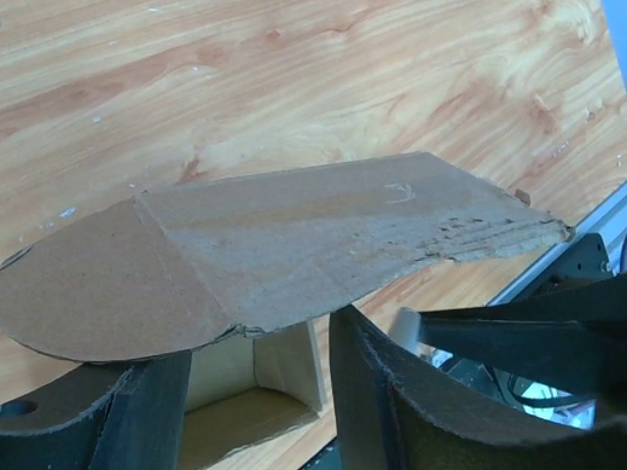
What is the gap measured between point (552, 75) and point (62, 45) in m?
0.44

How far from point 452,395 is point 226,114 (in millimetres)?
268

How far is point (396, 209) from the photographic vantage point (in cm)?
16.6

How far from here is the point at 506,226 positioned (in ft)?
0.57

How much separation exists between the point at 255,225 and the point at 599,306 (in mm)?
110

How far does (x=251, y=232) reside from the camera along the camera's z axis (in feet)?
0.46

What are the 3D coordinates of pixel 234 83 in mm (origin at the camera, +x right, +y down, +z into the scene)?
(-50, -95, 326)

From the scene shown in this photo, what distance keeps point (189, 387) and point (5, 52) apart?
8.07 inches

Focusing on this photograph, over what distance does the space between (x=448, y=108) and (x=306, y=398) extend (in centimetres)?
26.9

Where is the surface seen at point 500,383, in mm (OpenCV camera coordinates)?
(155, 124, 447)

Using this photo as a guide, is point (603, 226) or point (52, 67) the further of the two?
point (603, 226)

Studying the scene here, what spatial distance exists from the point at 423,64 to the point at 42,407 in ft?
1.33

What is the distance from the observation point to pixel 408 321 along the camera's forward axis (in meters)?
0.22

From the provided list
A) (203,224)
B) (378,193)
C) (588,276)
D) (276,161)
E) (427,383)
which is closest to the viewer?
(427,383)

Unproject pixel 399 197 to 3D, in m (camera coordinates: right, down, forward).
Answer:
(0.027, -0.012, 0.172)

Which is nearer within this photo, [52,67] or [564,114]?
[52,67]

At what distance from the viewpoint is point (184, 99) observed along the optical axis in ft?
1.00

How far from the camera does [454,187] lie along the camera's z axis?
187 mm

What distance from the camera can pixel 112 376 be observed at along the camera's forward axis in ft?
0.28

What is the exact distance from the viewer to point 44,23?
10.34 inches

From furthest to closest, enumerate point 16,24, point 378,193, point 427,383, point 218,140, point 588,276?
point 588,276 → point 218,140 → point 16,24 → point 378,193 → point 427,383

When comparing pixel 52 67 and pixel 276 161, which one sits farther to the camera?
pixel 276 161

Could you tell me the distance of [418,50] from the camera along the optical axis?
42.0cm
